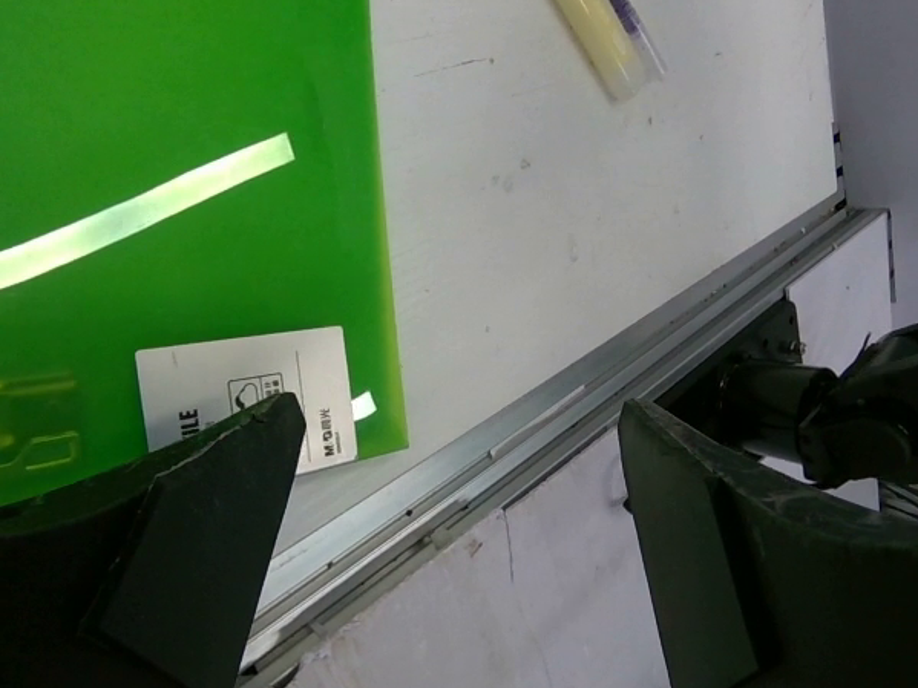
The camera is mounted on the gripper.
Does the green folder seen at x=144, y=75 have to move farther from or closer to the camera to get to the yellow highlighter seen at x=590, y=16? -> Farther.
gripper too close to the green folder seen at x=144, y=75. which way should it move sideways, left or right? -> Right.
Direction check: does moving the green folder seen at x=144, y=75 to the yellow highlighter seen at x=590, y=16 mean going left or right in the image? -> Right.
